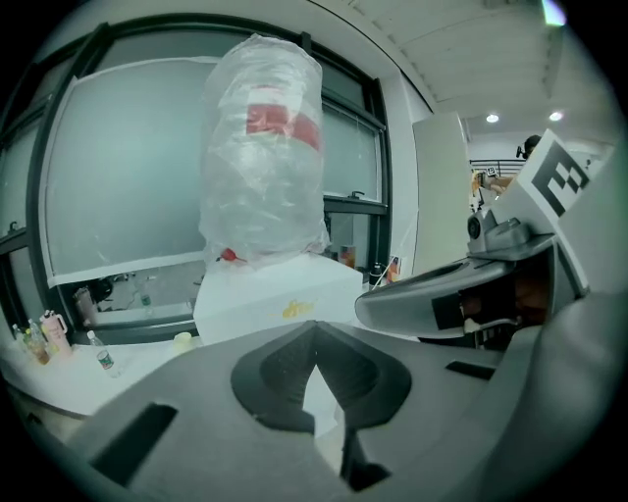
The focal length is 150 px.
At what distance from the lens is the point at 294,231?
0.258 metres

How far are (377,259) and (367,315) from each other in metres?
1.484

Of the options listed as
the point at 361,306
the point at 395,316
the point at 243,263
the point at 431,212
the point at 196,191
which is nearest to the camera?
the point at 395,316

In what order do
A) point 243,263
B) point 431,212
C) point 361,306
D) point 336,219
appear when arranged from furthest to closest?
point 336,219 → point 431,212 → point 243,263 → point 361,306

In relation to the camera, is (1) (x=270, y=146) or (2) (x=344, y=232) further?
(2) (x=344, y=232)

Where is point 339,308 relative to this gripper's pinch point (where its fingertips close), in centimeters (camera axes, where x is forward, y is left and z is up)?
(15.4, -3.8, -5.8)

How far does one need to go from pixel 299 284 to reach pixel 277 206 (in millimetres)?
125

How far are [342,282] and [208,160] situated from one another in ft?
1.004

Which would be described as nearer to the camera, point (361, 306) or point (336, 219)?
point (361, 306)

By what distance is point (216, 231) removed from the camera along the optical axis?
0.727ft

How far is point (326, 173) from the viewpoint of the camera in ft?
3.057

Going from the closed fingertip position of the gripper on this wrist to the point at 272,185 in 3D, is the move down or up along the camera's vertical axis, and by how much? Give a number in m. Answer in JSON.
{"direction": "up", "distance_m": 0.146}

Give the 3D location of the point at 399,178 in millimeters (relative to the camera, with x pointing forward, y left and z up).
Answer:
(1157, -770, 635)

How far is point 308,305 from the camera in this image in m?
0.227

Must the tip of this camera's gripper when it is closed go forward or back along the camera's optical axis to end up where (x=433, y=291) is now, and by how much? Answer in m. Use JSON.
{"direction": "back", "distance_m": 0.045}

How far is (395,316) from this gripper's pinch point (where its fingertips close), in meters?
0.053

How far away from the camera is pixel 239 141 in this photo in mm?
174

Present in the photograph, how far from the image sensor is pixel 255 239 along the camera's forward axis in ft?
0.729

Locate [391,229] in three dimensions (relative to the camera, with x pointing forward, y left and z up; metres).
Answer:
(1.308, -0.726, 0.183)

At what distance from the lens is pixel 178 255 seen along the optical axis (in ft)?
1.836

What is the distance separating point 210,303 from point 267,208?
156 mm

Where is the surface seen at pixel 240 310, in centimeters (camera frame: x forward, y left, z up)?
(17.4, 9.6, -8.0)

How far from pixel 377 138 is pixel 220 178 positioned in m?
1.557

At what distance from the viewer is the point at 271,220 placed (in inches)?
8.56

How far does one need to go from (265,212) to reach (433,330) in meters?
0.224

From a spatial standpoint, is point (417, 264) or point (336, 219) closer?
point (417, 264)

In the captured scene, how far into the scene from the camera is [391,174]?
1204 mm
